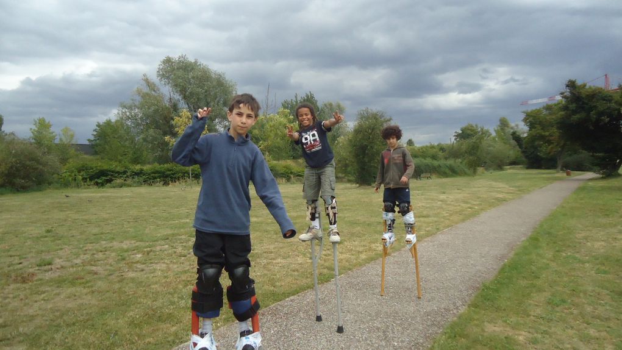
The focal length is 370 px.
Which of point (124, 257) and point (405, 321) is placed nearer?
point (405, 321)

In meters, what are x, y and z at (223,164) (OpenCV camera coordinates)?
(-0.72, -0.09, 3.10)

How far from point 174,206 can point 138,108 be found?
30.5 m

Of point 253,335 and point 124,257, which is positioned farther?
point 124,257

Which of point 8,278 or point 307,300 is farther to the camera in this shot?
point 8,278

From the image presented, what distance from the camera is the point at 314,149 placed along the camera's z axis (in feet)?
14.6

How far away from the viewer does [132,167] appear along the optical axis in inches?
1291

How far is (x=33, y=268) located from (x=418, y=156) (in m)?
48.9

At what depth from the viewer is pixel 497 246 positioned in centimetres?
804

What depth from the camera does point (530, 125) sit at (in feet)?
148

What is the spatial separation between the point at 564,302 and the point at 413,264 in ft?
7.69

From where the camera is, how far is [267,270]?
639cm

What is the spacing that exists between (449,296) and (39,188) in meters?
29.6

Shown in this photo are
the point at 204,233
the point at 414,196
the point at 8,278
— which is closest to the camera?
the point at 204,233

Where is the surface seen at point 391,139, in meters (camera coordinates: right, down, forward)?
(1.16, -0.51, 5.38)

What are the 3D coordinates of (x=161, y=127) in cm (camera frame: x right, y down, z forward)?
(-1679, -530, 4203)

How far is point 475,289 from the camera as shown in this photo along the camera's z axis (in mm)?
5242

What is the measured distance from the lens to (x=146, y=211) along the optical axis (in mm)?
14914

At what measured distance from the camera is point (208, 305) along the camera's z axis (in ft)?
9.82

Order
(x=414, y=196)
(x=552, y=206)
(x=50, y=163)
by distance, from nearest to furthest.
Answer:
(x=552, y=206) < (x=414, y=196) < (x=50, y=163)

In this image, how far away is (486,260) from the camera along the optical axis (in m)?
6.82

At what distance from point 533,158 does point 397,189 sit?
6077 cm

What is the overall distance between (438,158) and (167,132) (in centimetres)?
3505
